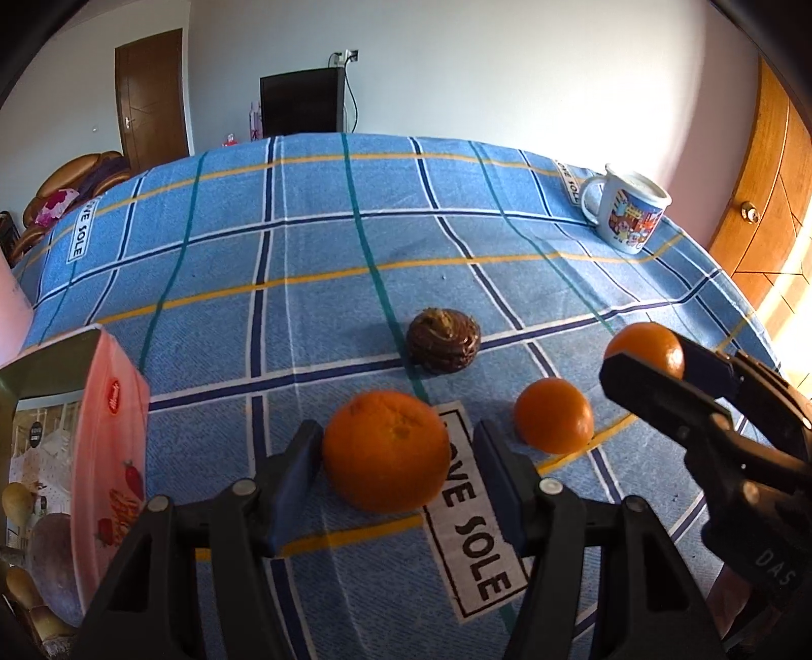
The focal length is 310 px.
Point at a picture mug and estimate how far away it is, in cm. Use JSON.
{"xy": [633, 204], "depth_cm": 25.6}
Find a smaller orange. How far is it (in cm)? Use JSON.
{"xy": [553, 418], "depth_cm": 11.5}
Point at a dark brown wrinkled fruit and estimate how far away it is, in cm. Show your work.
Position in the image: (444, 340)
Opposite edges: (406, 337), (480, 343)
Span in pixels = sqrt((480 - 406)^2 + (343 - 337)^2) = 74 px
Physical span ≈ 3.7 cm
Distance = focal length * physical span / span in pixels = 310 * 3.7 / 74 = 15.5 cm
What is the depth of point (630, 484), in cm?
11.8
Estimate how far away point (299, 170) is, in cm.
25.2
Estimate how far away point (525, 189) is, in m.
0.314
